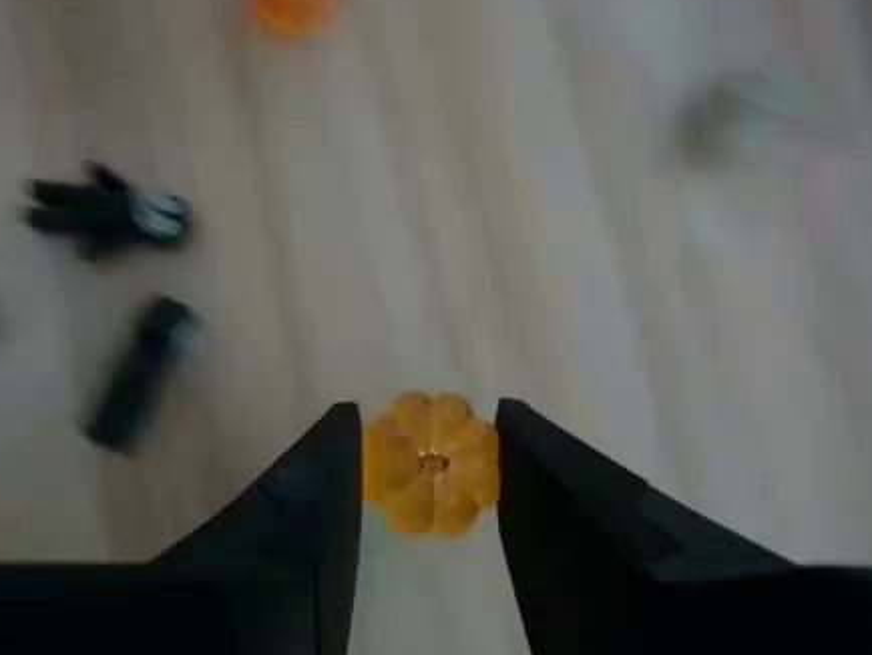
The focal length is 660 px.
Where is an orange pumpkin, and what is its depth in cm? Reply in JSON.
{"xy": [430, 473], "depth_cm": 10.2}
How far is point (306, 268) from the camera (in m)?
0.159
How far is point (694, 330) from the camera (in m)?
0.183
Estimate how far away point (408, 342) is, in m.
0.163
